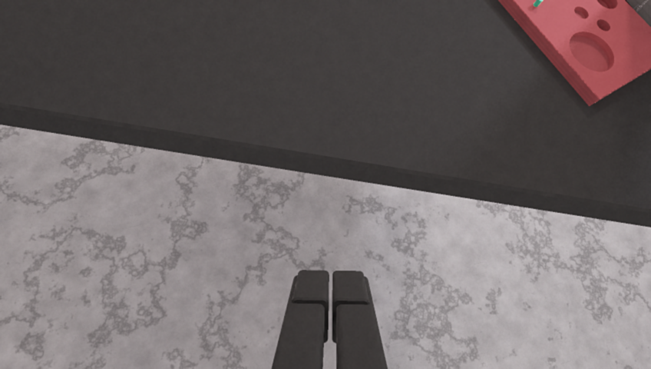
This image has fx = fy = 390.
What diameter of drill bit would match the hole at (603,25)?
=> 0.5 inches
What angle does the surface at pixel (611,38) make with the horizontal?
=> 0 degrees
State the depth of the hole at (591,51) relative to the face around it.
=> 0.2 inches
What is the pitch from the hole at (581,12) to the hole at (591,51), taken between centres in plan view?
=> 1.6 inches
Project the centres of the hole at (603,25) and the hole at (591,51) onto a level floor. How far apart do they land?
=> 1.4 inches
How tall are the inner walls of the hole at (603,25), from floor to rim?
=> 0.2 inches
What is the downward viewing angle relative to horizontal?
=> 67 degrees
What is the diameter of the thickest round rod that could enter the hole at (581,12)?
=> 0.5 inches
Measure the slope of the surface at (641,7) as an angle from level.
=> 90 degrees
